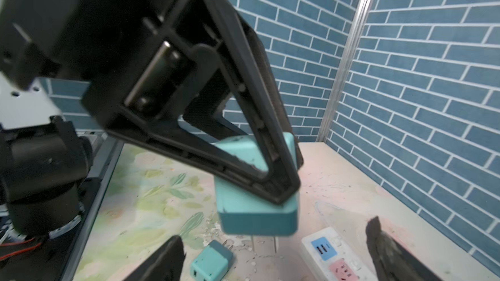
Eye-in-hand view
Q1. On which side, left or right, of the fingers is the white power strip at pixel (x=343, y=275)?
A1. right

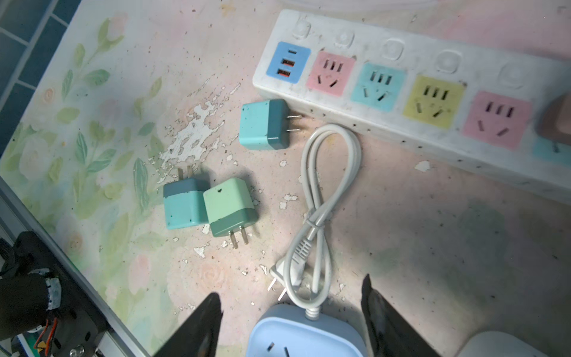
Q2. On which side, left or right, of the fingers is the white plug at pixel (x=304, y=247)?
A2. right

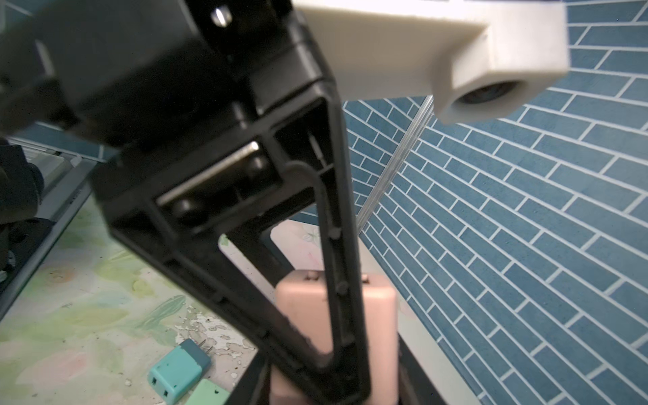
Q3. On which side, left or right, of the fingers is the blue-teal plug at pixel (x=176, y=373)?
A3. left

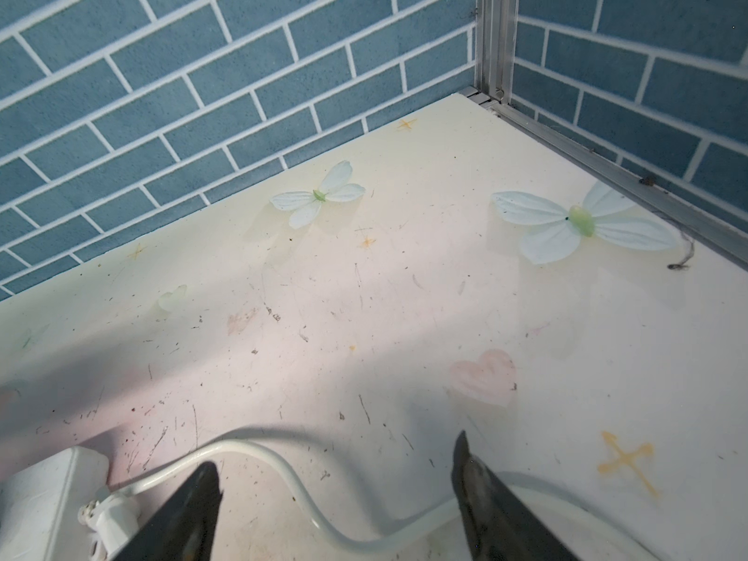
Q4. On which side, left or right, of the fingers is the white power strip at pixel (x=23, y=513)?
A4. left

